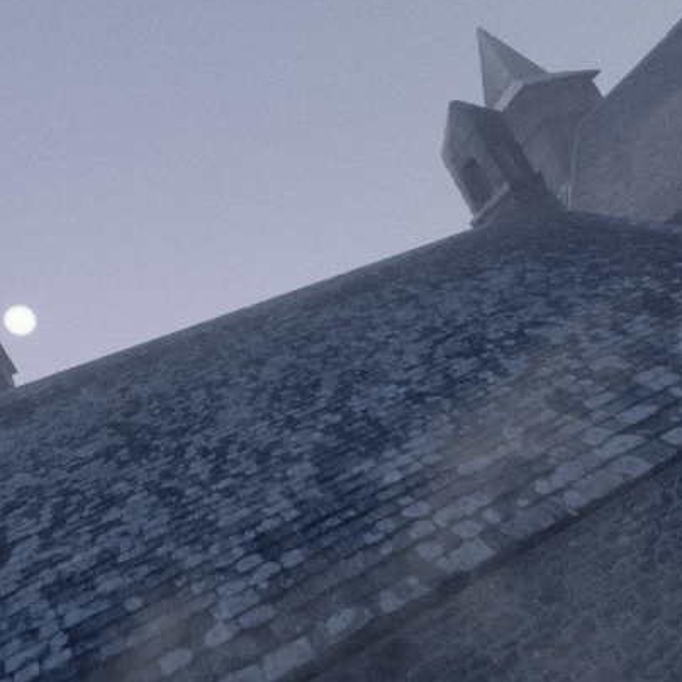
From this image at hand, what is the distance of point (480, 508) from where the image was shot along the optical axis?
23.3 feet

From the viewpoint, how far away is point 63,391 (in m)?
11.2

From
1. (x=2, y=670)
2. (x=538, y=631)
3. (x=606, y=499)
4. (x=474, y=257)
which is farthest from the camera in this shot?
(x=474, y=257)

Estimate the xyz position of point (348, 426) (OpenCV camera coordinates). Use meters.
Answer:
(0.09, 1.44, 8.86)

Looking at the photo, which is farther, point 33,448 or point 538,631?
point 33,448

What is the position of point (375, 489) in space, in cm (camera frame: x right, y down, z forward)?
(46, 210, 751)

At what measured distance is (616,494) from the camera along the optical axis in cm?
727

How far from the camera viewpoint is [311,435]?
8731 mm

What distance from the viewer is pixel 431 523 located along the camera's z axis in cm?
689

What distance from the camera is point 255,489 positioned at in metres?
7.65

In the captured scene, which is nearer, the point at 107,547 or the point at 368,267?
the point at 107,547

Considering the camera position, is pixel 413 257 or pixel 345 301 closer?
pixel 345 301

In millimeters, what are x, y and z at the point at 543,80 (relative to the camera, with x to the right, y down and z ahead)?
(8189, -10581, 25670)

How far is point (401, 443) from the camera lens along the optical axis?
8382 mm

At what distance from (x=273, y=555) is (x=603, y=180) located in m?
21.5

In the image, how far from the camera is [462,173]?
60.4ft

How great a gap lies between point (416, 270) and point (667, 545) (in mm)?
8941

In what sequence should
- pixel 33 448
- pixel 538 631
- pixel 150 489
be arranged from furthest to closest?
pixel 33 448 → pixel 150 489 → pixel 538 631

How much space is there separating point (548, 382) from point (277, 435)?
181 inches

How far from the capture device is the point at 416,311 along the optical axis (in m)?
12.5

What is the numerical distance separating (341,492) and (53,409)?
267 inches

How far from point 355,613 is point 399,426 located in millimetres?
3515

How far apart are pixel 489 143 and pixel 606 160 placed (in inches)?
327
